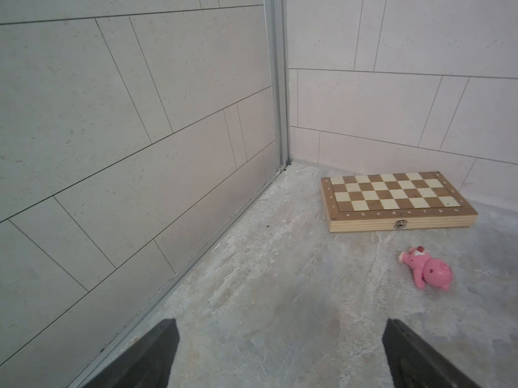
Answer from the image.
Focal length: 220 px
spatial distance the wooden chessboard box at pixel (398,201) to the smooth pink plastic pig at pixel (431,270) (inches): 5.2
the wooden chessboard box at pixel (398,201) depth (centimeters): 38.8
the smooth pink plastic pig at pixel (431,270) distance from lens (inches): 11.3
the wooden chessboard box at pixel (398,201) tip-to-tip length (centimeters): 24.5
